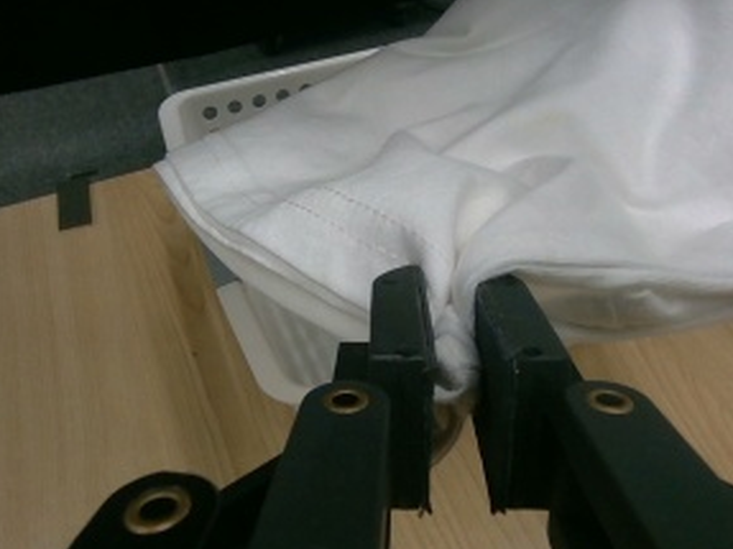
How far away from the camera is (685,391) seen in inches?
11.51

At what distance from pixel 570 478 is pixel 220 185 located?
119 mm

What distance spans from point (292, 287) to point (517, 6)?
13.4 centimetres

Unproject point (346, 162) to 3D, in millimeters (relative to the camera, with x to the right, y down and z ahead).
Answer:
(-6, -32, 161)

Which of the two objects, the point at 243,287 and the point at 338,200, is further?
the point at 243,287

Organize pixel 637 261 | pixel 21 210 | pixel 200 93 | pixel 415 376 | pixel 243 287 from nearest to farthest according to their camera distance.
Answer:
pixel 415 376 → pixel 637 261 → pixel 243 287 → pixel 200 93 → pixel 21 210

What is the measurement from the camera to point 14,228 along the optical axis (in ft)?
1.209

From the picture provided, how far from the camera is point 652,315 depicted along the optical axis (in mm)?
126

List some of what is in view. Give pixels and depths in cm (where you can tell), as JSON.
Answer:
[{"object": "stitched hem", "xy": [366, 210], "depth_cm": 12.6}, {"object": "basket", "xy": [238, 105]}]

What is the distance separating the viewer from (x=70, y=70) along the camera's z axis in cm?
133.2

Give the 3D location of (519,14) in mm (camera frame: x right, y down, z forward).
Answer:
(53, -89, 187)

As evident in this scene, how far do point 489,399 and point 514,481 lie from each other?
1.3cm

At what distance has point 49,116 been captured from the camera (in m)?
1.434

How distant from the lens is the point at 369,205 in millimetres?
127

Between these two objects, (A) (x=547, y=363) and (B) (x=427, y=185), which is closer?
(A) (x=547, y=363)

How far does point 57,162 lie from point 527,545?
1400 mm

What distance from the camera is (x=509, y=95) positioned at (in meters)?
0.166

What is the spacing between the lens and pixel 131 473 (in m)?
0.269
